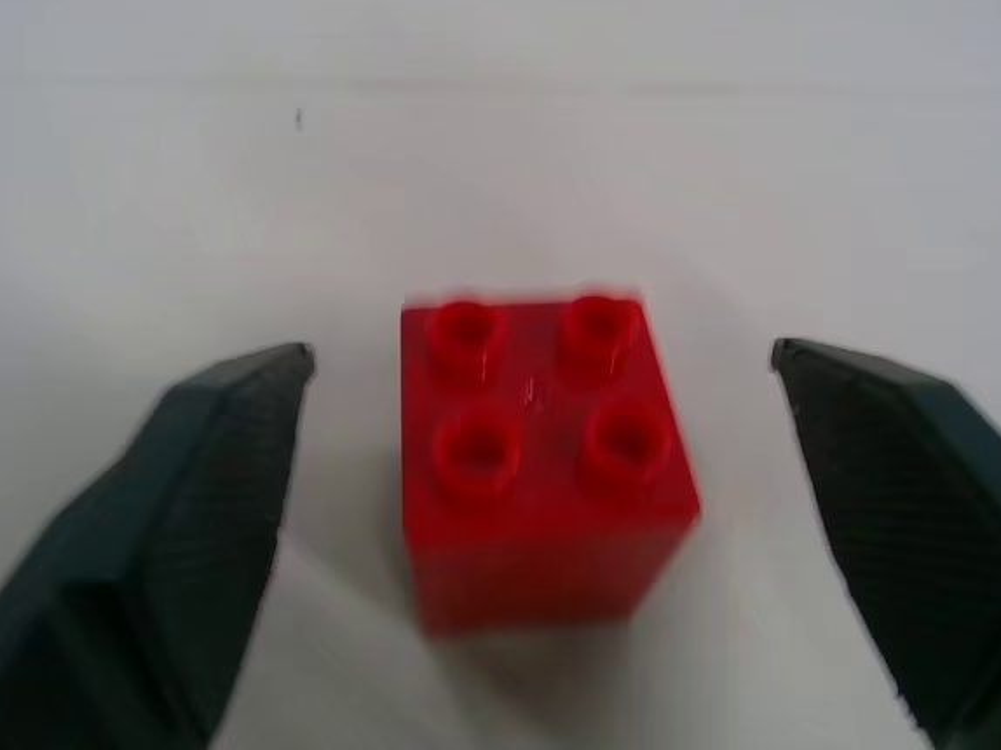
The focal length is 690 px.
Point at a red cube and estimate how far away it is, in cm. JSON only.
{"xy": [553, 497], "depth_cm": 8.3}
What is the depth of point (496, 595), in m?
0.10
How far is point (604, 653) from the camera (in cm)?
10.4
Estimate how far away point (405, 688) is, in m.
0.10
